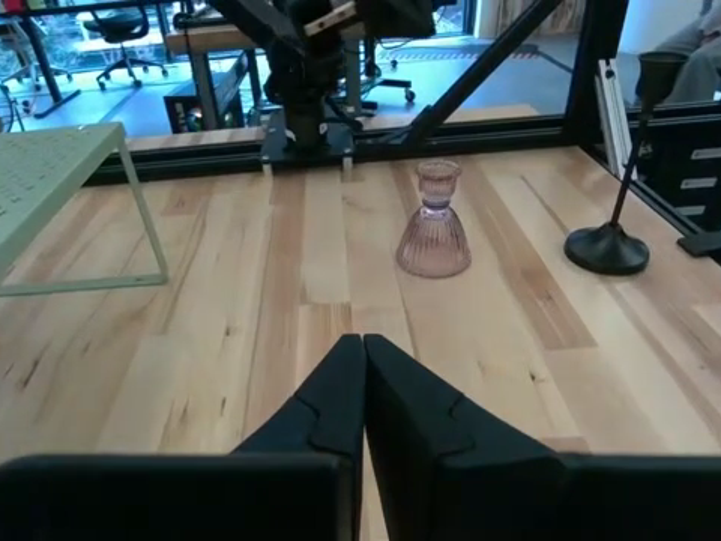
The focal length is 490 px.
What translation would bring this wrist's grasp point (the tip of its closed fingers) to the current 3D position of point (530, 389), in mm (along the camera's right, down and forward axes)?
(116, 63, 236)

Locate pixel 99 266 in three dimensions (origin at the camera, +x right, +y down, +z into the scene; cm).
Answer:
(-27.8, -0.4, 49.6)

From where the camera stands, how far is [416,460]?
6.7cm

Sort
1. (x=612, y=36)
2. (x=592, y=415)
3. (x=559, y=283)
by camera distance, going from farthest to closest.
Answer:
(x=612, y=36)
(x=559, y=283)
(x=592, y=415)

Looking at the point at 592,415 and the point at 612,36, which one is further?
the point at 612,36

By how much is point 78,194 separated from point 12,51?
4.276 metres

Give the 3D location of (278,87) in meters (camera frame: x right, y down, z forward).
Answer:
(-0.105, -0.232, 0.615)

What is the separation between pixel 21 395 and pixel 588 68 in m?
0.708

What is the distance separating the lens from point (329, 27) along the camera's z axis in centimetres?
44.2

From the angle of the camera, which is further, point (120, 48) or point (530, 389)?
point (120, 48)

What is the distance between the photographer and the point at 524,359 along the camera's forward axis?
36.9 cm

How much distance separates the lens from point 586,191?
583 mm

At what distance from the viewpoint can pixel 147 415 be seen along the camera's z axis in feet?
1.095

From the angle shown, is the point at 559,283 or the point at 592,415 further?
the point at 559,283

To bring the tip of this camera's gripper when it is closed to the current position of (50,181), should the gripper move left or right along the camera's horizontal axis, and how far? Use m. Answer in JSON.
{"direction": "left", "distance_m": 0.199}

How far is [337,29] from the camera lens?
0.444m

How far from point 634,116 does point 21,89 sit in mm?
4601

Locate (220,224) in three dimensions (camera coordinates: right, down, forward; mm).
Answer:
(-165, -53, 559)

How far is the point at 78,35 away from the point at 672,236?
480.1 cm

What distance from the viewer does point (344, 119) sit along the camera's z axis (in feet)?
2.276

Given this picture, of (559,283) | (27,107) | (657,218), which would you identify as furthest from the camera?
(27,107)

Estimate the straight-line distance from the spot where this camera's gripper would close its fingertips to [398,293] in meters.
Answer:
0.330

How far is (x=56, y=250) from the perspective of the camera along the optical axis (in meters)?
0.527

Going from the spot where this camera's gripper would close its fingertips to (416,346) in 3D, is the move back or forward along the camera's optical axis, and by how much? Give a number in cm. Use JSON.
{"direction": "forward", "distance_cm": 27.4}

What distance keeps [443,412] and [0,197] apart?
31.9cm

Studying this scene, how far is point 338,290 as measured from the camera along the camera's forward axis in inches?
17.55

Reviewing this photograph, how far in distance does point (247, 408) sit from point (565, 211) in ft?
1.320
